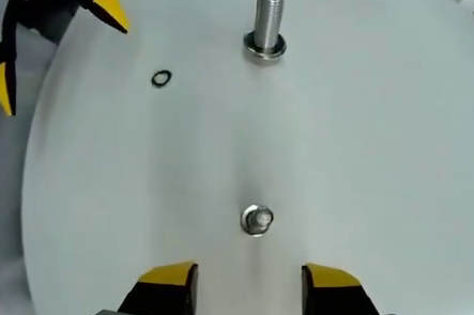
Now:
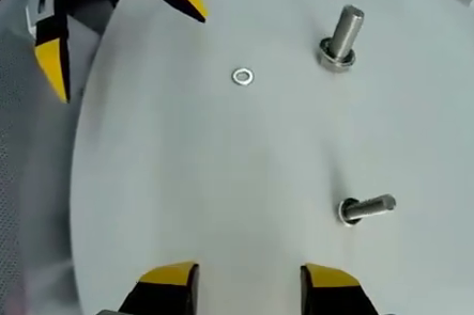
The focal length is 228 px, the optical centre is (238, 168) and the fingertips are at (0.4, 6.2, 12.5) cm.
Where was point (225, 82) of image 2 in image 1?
[147, 85]
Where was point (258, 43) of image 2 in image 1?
[185, 43]
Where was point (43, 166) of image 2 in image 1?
[1, 173]
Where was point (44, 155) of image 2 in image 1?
[2, 164]
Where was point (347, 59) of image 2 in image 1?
[276, 49]
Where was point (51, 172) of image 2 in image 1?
[9, 179]
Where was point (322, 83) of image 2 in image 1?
[249, 79]
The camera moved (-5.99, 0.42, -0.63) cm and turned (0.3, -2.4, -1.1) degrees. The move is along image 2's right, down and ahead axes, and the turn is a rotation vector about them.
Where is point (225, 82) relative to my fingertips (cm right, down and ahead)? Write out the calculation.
Match in image 1: (147, 85)
Lens distortion: too large to triangulate
Depth by eye ≈ 18.9 cm
Right of the camera ≈ -1.1 cm
Down from the camera ≈ -7.5 cm
From the fingertips = (right, down, depth) - fingertips = (-1.1, -7.5, 18.9) - (0.4, 6.2, 12.5) = (-1.5, -13.7, 6.4) cm
Would closing now pinch that exact spot? no
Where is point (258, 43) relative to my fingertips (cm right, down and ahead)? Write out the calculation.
Match in image 1: (185, 43)
Lens distortion: too large to triangulate
Depth by eye ≈ 20.2 cm
Right of the camera ≈ 2.0 cm
Down from the camera ≈ -12.5 cm
From the fingertips = (right, down, depth) - fingertips = (2.0, -12.5, 20.2) - (0.4, 6.2, 12.5) = (1.6, -18.7, 7.7) cm
Would closing now pinch that exact spot? no
